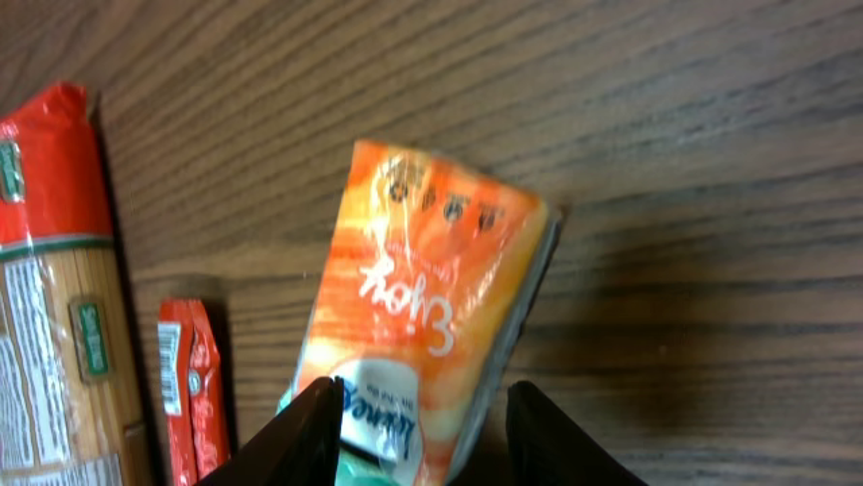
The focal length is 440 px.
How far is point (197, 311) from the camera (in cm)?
15.6
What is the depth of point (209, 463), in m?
0.154
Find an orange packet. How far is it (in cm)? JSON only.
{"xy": [441, 247], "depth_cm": 9.9}
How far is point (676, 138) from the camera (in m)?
0.102
